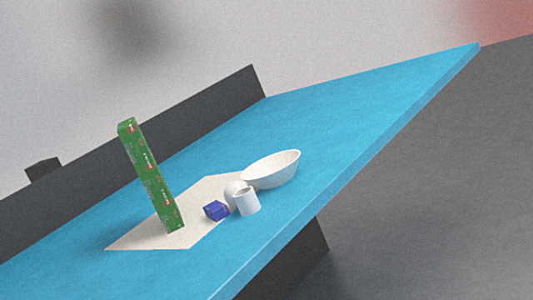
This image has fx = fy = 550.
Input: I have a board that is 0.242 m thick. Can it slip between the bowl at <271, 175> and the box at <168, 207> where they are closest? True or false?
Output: False.
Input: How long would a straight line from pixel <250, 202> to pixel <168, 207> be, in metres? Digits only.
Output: 0.198
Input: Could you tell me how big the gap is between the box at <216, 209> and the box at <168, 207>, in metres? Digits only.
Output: 0.051
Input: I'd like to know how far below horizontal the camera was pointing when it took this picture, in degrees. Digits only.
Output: 14
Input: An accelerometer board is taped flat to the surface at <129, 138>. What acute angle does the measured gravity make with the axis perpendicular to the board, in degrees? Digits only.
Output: 90
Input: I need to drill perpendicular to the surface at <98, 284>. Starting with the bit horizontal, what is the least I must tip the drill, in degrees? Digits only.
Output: 90
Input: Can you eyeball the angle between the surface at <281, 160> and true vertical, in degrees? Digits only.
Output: 37
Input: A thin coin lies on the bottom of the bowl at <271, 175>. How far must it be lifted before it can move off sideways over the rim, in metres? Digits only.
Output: 0.038
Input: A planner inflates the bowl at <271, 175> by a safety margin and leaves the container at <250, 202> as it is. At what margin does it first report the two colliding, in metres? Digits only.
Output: 0.047
